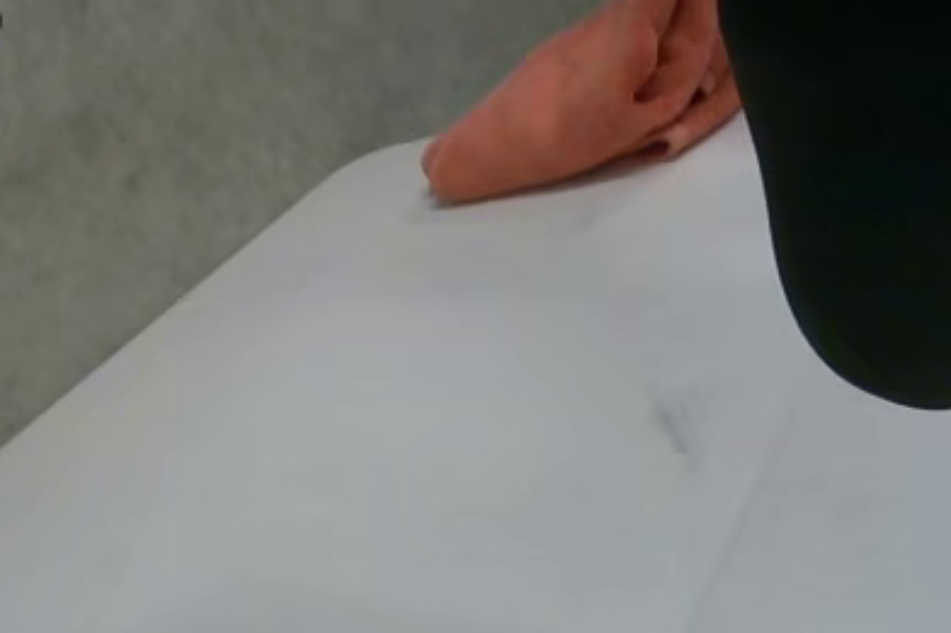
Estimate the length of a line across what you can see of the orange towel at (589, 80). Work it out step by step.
True size ≈ 10.3 cm
Endpoints: (552, 40), (659, 156)
Apparent size = √((659 - 552)² + (156 - 40)²) = 158 px
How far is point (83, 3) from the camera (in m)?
0.772
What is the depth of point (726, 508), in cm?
29.7
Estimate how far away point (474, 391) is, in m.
0.431
